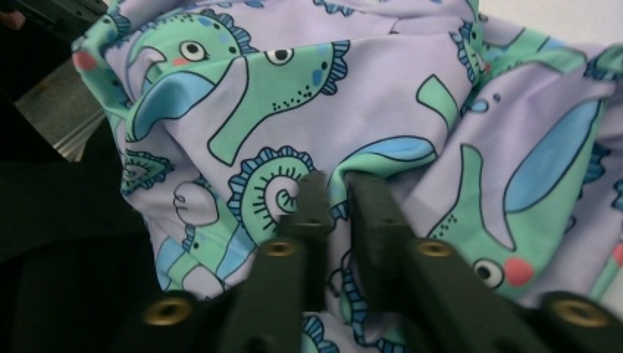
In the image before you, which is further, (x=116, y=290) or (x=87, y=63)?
(x=116, y=290)

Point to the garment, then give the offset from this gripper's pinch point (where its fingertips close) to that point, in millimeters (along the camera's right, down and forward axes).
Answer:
(410,94), offset (22, -32, -13)

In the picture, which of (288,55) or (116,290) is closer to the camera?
(288,55)

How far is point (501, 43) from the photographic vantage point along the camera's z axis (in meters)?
0.124

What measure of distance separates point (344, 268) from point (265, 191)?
38 mm

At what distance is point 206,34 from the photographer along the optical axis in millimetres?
122

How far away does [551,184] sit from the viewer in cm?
8.6

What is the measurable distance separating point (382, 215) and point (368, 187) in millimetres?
14

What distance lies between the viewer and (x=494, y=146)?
93 millimetres

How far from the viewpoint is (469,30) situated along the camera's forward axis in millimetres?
116

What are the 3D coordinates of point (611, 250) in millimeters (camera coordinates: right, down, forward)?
(83, 21, 88)

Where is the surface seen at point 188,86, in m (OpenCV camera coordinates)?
(-0.037, -0.027, 0.096)

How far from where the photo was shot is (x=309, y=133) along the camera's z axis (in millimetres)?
105

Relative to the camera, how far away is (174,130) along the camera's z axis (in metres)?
0.101

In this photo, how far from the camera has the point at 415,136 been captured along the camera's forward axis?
95 mm

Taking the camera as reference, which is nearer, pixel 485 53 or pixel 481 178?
pixel 481 178

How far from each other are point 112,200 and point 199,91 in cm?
15.7

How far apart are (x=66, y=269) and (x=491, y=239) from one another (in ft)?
0.714
